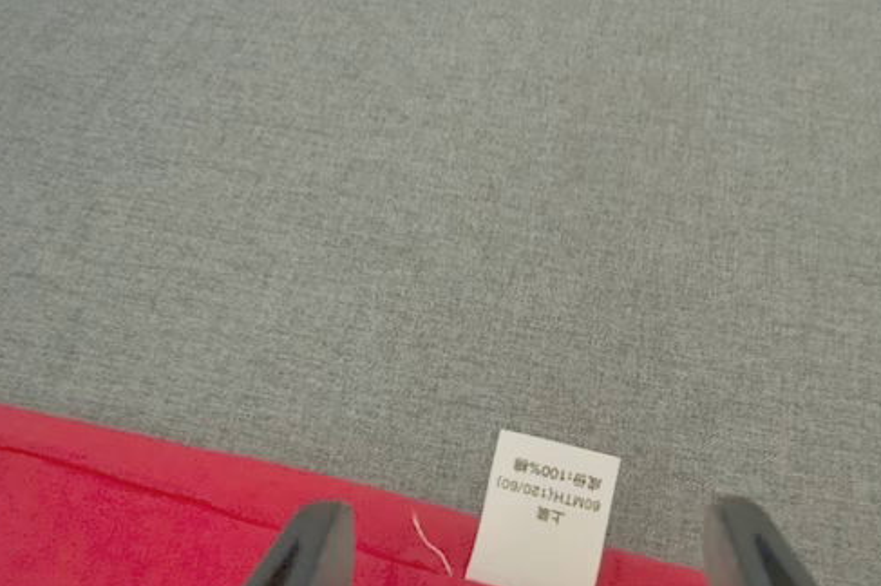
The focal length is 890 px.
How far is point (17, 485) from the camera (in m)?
0.176
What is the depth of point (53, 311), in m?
0.200
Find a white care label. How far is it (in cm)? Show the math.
Position in the image: (547, 507)
Opposite edges: (483, 506), (603, 534)
Apparent size = √((603 - 483)² + (534 - 506)²) = 123 px
Actual size ≈ 2.5 cm
Distance from the camera = focal length × actual size / apparent size = 890 × 2.5 / 123 = 18.1 cm
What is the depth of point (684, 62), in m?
0.257
